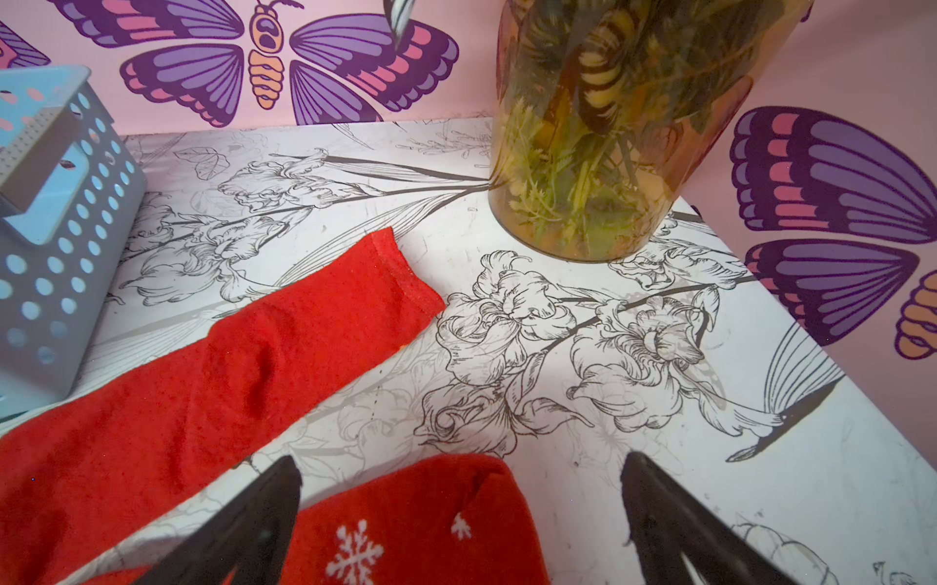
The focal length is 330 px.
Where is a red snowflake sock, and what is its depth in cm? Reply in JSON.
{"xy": [437, 522], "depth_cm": 14.3}
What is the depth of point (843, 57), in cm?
21.5
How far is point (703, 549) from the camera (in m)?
0.066
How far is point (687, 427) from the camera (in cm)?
17.6
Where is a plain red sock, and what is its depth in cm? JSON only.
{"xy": [102, 464], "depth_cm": 15.1}
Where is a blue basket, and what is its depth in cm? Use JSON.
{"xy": [73, 181], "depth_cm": 19.5}
